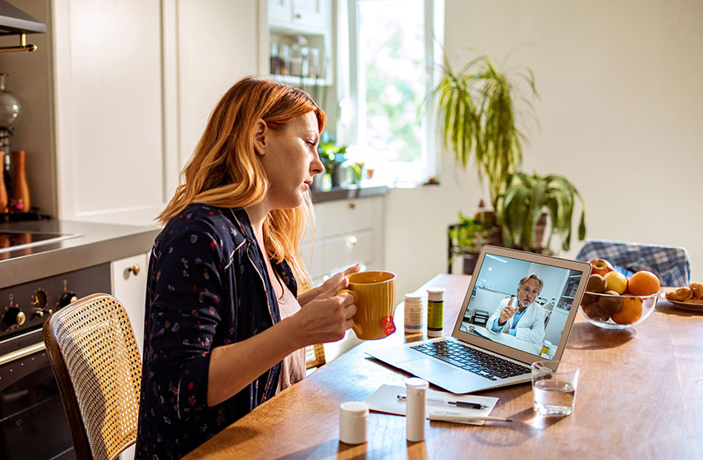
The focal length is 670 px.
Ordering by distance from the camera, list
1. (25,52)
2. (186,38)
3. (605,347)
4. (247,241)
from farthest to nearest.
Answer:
(186,38)
(25,52)
(605,347)
(247,241)

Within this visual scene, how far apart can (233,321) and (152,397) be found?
0.19m

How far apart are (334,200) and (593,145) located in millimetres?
1611

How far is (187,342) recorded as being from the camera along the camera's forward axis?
1030 millimetres

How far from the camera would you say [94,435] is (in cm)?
119

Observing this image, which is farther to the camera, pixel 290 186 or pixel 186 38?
pixel 186 38

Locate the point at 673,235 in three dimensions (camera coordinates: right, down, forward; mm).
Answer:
(1909, 32, 3982)

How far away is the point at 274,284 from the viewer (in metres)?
1.44

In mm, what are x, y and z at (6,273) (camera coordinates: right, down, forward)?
(-852, 108, 1659)

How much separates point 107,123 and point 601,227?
2944mm

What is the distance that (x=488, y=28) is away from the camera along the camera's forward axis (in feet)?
13.8

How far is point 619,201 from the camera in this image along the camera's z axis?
4.07 m

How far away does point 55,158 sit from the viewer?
2.40 metres

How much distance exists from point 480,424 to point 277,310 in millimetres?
449

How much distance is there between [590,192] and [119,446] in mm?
3469

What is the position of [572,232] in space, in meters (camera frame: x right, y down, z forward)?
(1.37, 0.01, 4.16)

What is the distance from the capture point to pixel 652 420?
1.06m

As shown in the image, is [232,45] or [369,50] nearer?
[232,45]

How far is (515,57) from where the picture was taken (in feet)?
13.6

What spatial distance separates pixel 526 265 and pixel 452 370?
27cm

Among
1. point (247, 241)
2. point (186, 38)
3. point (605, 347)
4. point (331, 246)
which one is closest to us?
point (247, 241)

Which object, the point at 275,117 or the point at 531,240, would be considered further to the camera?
the point at 531,240

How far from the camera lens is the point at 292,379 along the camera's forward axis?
136 centimetres
